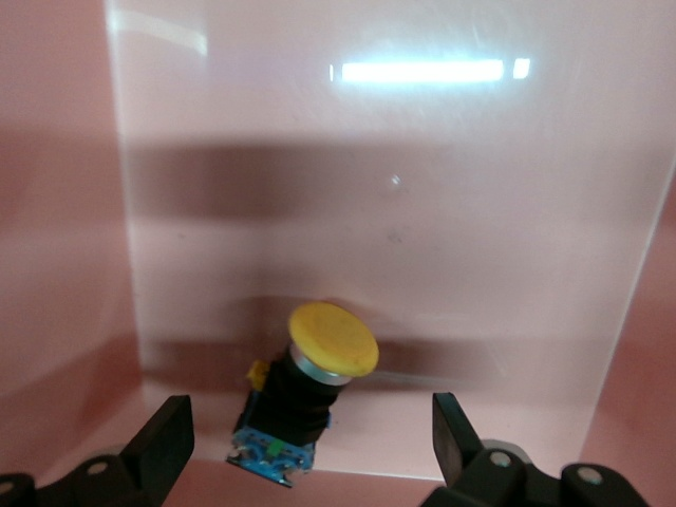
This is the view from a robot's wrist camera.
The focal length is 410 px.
[request] Of the surface at <27, 80> and the surface at <640, 402>, which sits deeper in the scene?
[reply] The surface at <640, 402>
[request] Camera distance of the button at <313, 386>?
[reply] 16.6 cm
[request] the depth at the surface at <375, 261>?
[reply] 17.5 cm
[request] Less than 40 cm from the camera: is that where the surface at <523, 99> is?
[reply] Yes
[request] Please tell me the depth of the surface at <592, 126> as seen from the camera.
[reply] 15.4 cm
